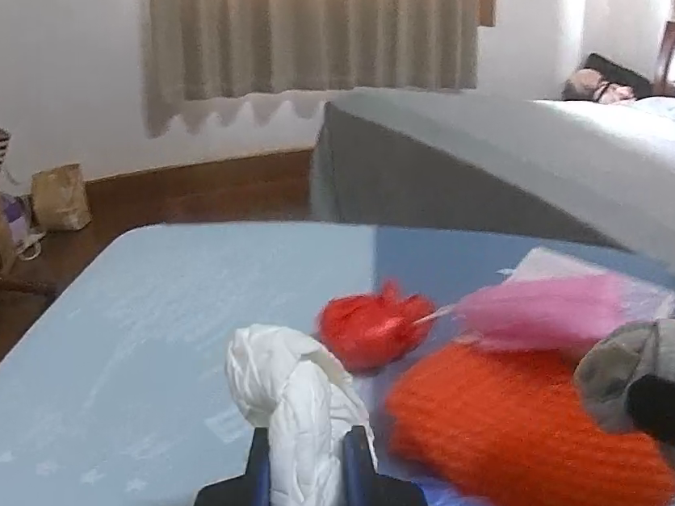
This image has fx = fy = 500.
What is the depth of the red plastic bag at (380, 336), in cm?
31.2
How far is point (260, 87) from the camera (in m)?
1.890
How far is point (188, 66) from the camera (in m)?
1.751
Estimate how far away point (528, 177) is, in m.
0.879
